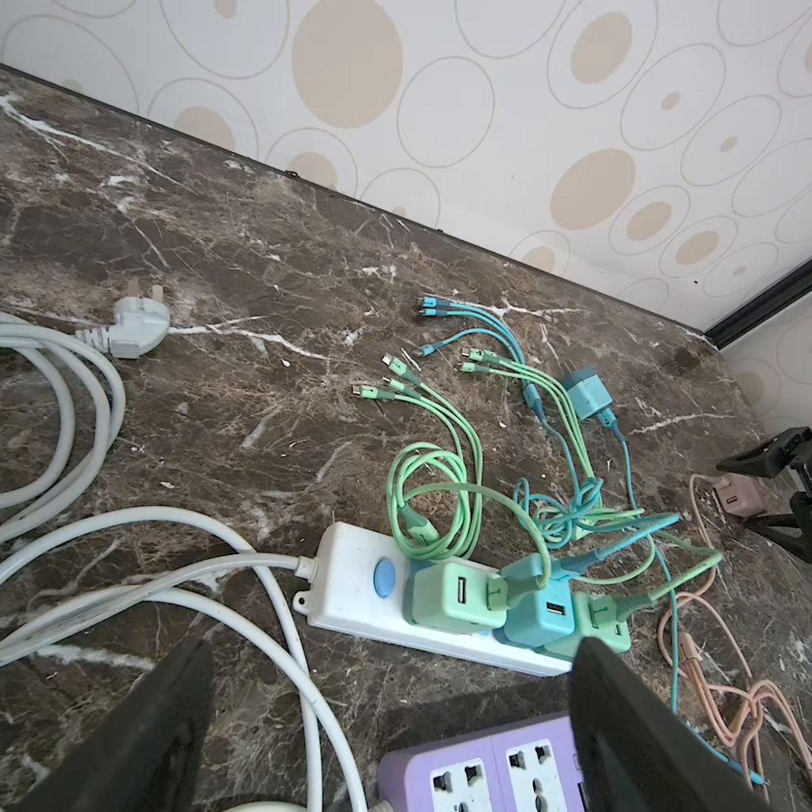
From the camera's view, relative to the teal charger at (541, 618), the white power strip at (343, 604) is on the left.
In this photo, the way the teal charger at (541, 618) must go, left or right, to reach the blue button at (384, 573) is left.
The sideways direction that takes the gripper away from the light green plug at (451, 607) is left.
